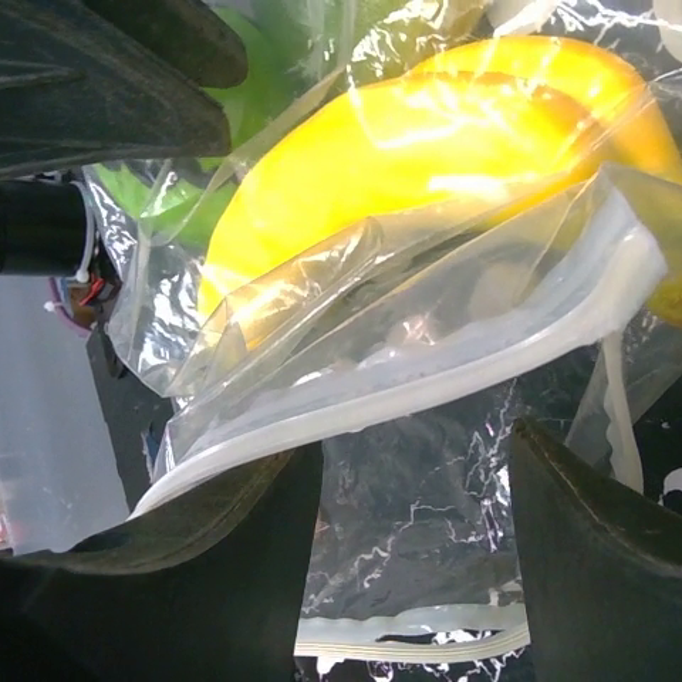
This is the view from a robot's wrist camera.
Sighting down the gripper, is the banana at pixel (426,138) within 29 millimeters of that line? No
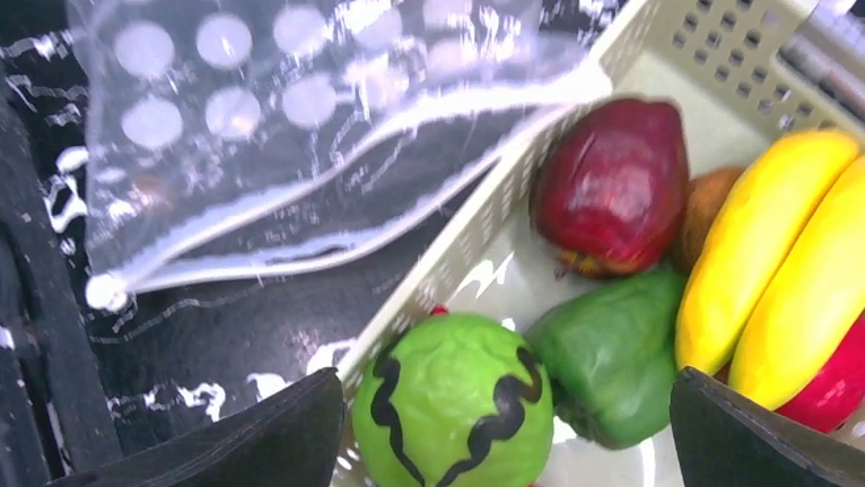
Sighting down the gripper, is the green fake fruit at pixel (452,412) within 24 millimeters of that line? No
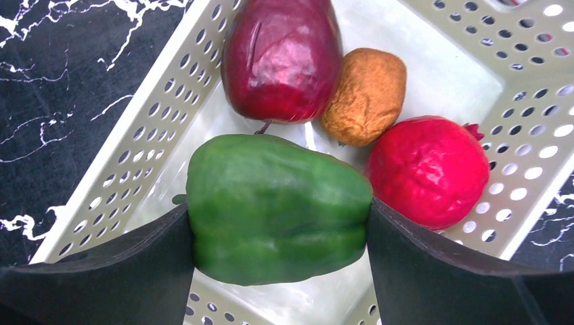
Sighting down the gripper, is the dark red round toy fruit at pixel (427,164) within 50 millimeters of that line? No
